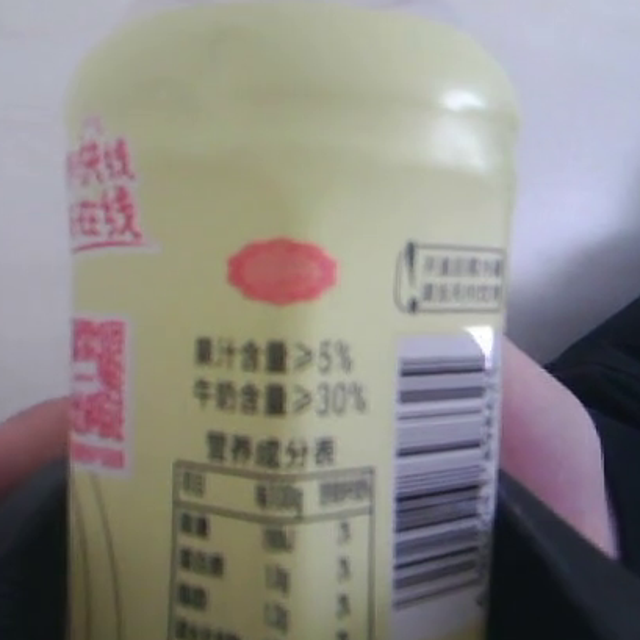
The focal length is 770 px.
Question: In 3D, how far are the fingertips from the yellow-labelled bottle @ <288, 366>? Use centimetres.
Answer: Close to 5.1 cm.

